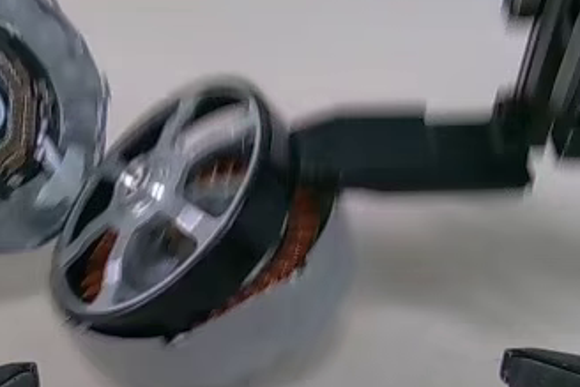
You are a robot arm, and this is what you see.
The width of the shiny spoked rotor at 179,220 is 0.072 m.
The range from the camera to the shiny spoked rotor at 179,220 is 0.181 m.
